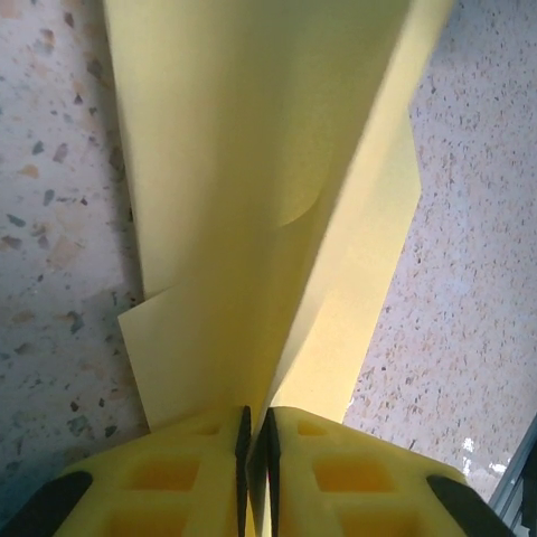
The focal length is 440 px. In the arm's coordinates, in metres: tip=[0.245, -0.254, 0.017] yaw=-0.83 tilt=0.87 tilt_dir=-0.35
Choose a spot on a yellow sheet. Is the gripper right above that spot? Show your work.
Yellow sheet: pixel (248, 100)
Going straight down, the gripper lands at: (258, 427)
Gap right in the image ≈ 0.001 m
Gap up in the image ≈ 0.069 m
Image right, in the arm's axes = (cos(yaw), sin(yaw)) = (cos(-0.83), sin(-0.83)) = (0.675, -0.738)
Image up, in the arm's axes = (-sin(yaw), cos(yaw)) = (0.738, 0.675)
Move = gap right × image right + gap up × image up = 0.001 × (0.675, -0.738) + 0.069 × (0.738, 0.675) = (0.052, 0.046) m
Goal = tip + move = (0.245, -0.254) + (0.052, 0.046) = (0.297, -0.208) m
Length of the move = √(0.052² + 0.046²) = 0.069 m
Lined up (within 0.02 m)? 0.069 ≥ 0.02, so no
